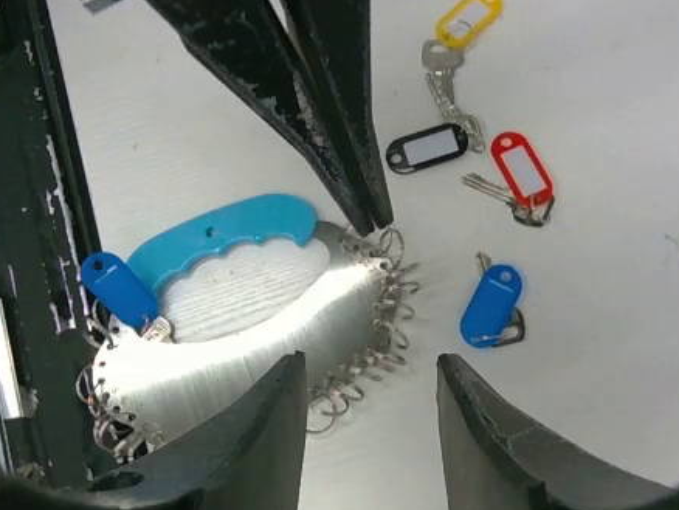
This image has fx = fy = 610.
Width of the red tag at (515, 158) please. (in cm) Around 2.2 cm, I'd say.
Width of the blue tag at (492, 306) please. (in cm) Around 2.2 cm, I'd say.
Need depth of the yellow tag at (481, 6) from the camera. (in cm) Close to 36.5 cm.
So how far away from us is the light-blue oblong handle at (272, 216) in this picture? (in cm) Maybe 34.1 cm.
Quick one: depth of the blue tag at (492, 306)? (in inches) Around 12.6 in.
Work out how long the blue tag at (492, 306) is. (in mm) 47 mm, roughly.
